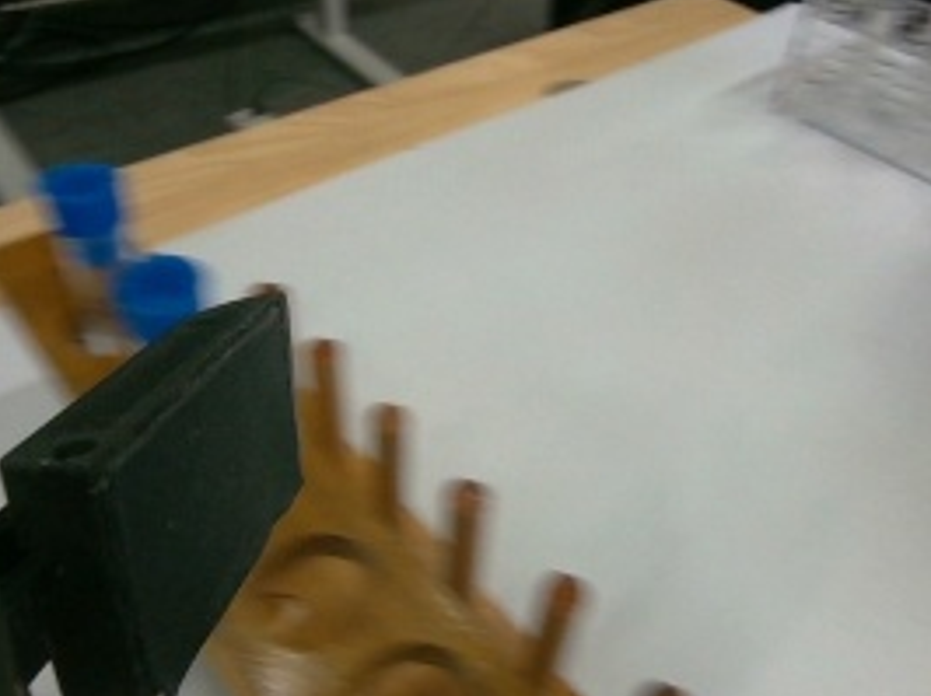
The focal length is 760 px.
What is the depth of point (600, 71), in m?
0.55
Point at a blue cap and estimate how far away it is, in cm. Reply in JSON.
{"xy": [155, 292], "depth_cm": 14.7}
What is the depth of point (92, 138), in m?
1.46
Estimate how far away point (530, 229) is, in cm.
37.0
